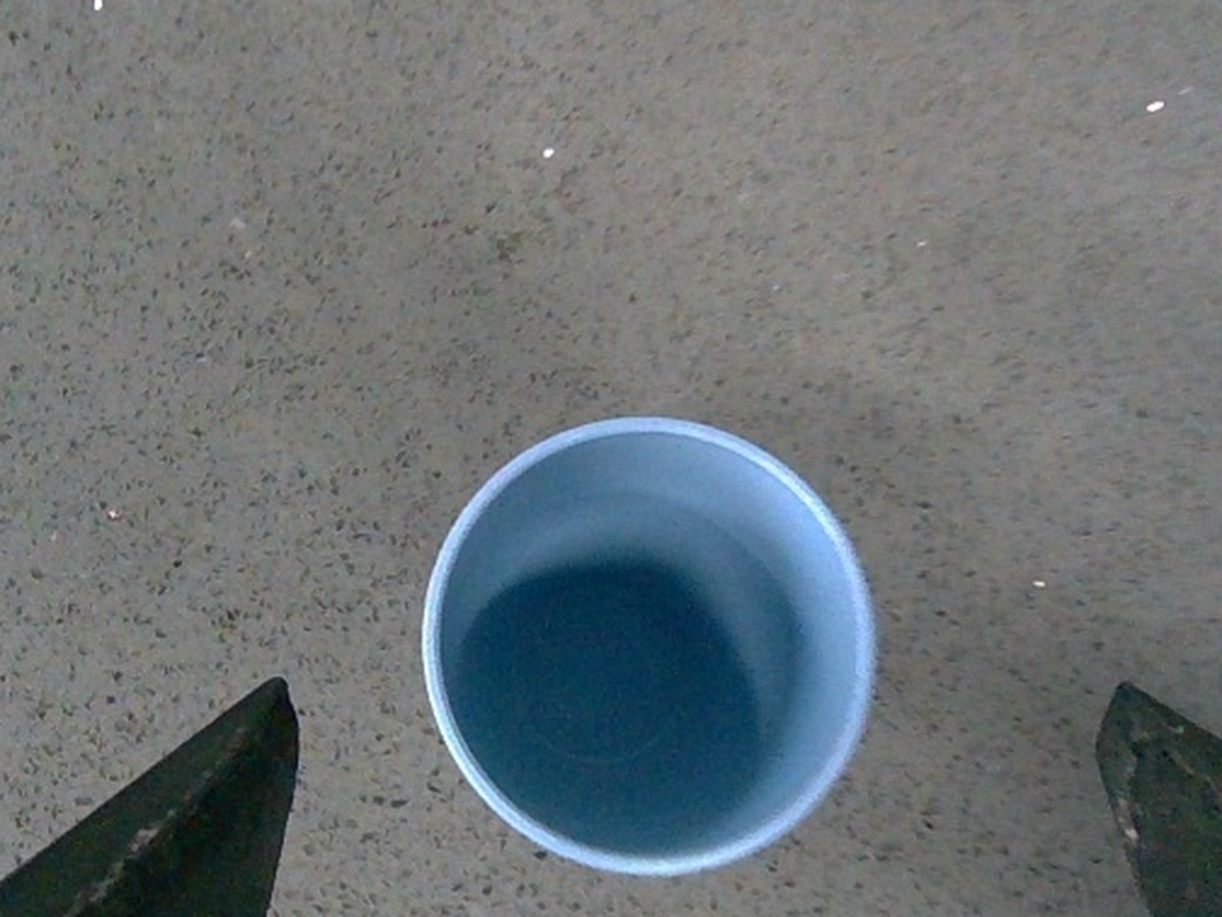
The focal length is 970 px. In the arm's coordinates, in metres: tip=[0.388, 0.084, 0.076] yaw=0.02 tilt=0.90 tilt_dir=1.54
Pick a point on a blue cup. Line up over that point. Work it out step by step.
Blue cup: at (648, 622)
Going straight down, the gripper lands at: (580, 822)
Error right in the image ≈ 0.016 m
Error up in the image ≈ 0.054 m
Image right, in the arm's axes = (cos(yaw), sin(yaw)) = (cos(0.02), sin(0.02)) = (1.000, 0.020)
Image up, in the arm's axes = (-sin(yaw), cos(yaw)) = (-0.020, 1.000)
Move = error right × image right + error up × image up = 0.016 × (1.000, 0.020) + 0.054 × (-0.020, 1.000) = (0.015, 0.054) m
New position = tip + move = (0.388, 0.084) + (0.015, 0.054) = (0.403, 0.138) m
Length of the move = √(0.015² + 0.054²) = 0.056 m
Lined up already (within 0.02 m)? 0.056 ≥ 0.02, so no
